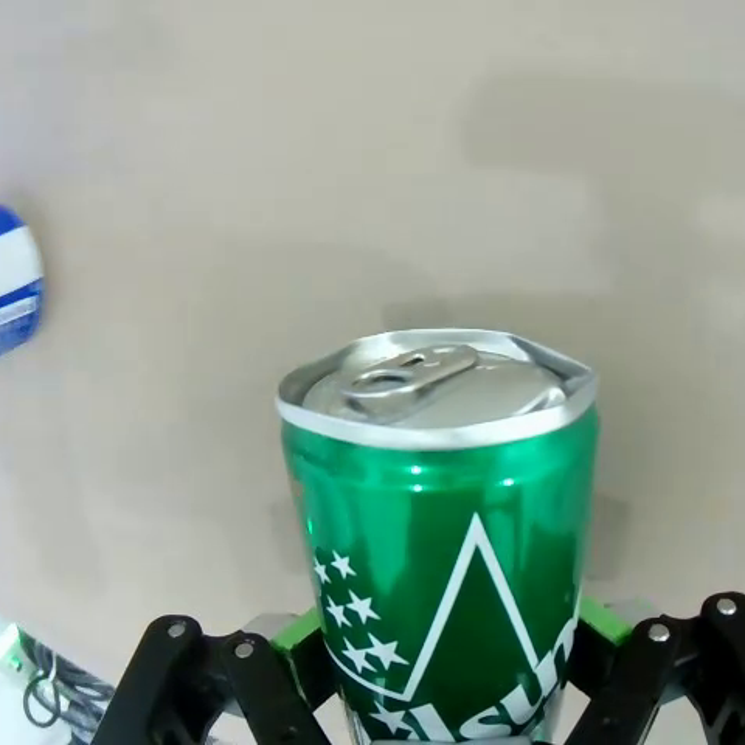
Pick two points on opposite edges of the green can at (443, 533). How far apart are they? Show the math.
Real size: about 4.6 cm
Edge pixels: (306, 544), (589, 523)
Apparent size = sqrt((589 - 306)^2 + (544 - 523)^2) = 284 px
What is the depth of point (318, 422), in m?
0.079
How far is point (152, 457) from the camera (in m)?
0.180
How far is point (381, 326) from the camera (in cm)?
13.5
